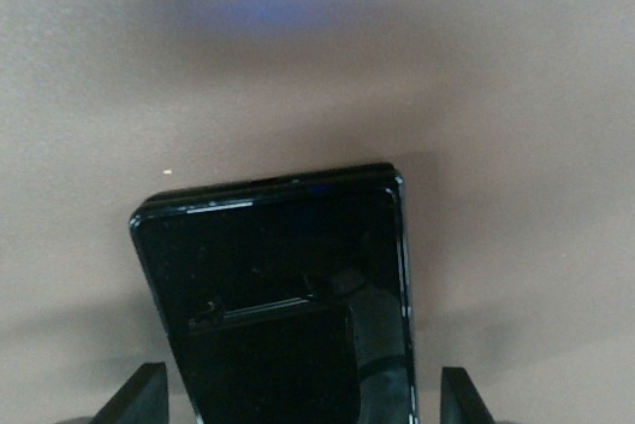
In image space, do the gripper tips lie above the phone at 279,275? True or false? false
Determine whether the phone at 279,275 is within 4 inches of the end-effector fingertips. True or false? true
